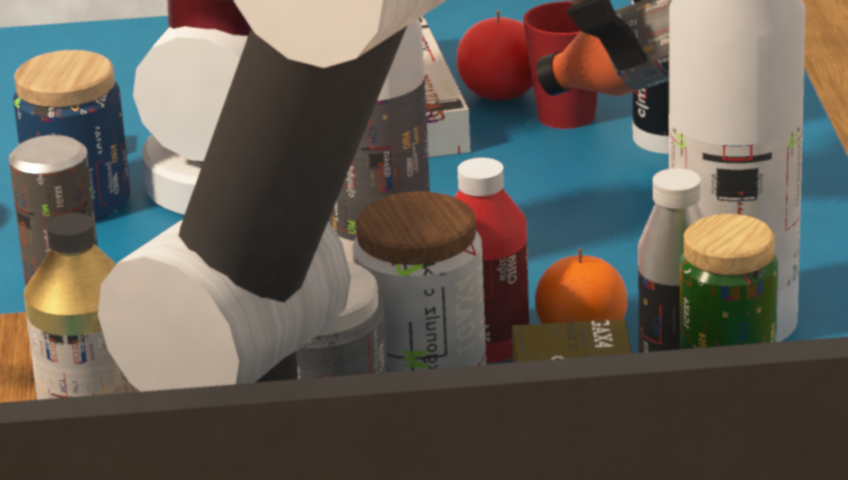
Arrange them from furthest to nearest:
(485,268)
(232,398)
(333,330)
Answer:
(485,268), (333,330), (232,398)

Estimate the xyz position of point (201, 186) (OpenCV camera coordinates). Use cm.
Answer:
(-12.0, -2.9, 145.6)

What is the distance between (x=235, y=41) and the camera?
1974 mm

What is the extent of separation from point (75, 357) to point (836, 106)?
2.225 m

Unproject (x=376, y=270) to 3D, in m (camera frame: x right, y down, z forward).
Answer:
(-0.030, 0.019, 1.718)

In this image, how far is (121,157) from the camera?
202.7 centimetres

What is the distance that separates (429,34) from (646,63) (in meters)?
0.350

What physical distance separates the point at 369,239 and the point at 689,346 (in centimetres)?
21.5

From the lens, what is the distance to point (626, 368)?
136.4cm

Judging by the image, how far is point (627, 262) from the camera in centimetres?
193.9

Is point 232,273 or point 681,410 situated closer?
point 681,410

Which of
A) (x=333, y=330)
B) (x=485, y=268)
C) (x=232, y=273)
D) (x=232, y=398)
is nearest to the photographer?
(x=232, y=398)

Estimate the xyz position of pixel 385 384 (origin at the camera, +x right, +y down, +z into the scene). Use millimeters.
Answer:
(-19, 73, 1361)

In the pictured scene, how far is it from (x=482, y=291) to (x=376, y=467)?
396 mm

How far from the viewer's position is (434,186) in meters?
2.058

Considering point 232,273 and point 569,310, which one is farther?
point 569,310

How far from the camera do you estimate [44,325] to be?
1701 millimetres

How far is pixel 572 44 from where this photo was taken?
1945mm

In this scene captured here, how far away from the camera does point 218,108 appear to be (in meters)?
1.987

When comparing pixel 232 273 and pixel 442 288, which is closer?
pixel 232 273

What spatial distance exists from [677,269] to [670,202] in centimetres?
4.4

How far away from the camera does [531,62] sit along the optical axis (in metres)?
2.123
